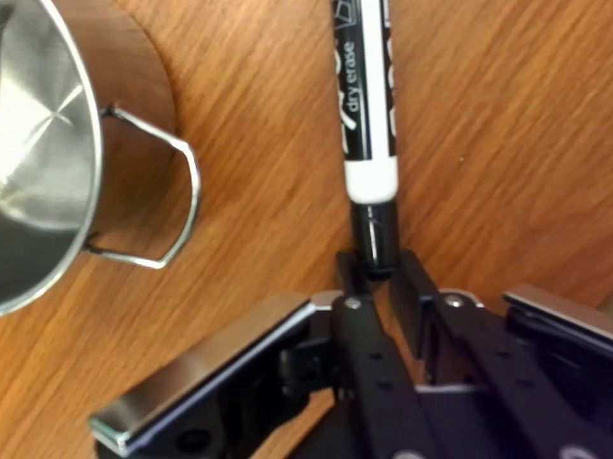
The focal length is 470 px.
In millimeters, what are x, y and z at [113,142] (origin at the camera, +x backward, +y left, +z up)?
(-110, 45, 21)

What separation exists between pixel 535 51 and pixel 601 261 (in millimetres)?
77

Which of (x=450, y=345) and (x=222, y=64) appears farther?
(x=222, y=64)

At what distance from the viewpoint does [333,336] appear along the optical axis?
11.4 cm

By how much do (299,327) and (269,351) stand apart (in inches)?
0.45

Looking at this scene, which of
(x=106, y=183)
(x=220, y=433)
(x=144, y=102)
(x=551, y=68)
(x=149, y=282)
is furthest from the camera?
(x=149, y=282)

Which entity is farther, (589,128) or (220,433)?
(589,128)

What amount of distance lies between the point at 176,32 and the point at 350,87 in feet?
0.21

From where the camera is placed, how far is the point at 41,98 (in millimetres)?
169

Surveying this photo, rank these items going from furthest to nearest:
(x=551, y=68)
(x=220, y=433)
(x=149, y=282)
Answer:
(x=149, y=282) → (x=551, y=68) → (x=220, y=433)

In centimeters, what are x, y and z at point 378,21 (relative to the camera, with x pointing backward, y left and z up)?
(-13.8, -2.1, 6.1)

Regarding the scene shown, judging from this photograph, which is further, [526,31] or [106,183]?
[526,31]

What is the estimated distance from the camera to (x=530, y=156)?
0.16 metres

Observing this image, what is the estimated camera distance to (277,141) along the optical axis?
164 millimetres

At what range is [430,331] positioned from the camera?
121 mm

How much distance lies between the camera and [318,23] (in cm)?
15.4

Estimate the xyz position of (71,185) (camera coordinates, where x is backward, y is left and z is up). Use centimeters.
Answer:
(-17.6, 8.9, 1.7)

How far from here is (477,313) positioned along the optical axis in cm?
12.1

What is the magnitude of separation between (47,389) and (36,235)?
69 millimetres

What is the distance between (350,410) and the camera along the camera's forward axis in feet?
0.30

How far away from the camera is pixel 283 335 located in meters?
0.11

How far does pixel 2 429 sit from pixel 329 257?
6.42 inches

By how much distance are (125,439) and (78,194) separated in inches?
4.85
